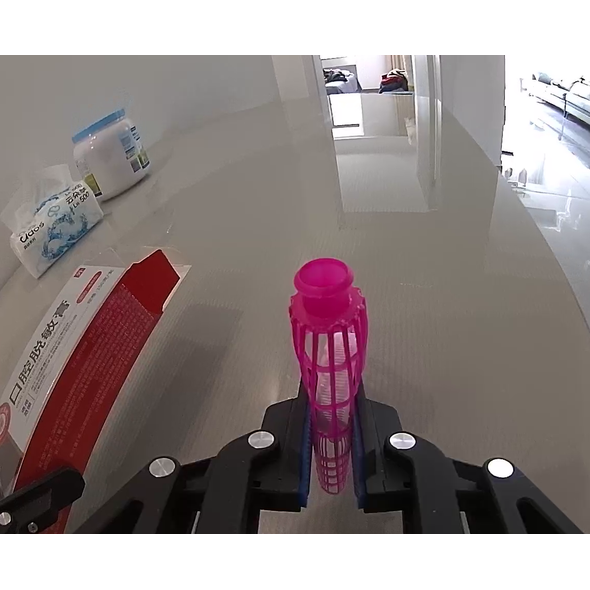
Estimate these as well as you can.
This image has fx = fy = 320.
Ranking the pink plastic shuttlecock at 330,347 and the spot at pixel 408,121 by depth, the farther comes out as the spot at pixel 408,121.
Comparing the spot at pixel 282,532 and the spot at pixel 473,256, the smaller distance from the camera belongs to the spot at pixel 282,532.
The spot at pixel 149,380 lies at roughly 7.5 inches from the camera.
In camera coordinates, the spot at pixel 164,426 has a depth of 6.5 inches.
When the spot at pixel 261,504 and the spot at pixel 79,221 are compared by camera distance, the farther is the spot at pixel 79,221.
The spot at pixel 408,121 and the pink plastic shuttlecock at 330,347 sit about 21.7 inches from each other.
